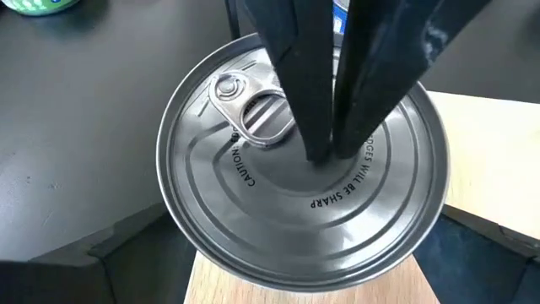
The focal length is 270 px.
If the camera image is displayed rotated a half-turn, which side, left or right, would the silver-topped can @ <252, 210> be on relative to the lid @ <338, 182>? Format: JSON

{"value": "right"}

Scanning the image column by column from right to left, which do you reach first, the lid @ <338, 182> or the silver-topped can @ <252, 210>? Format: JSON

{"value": "the lid"}

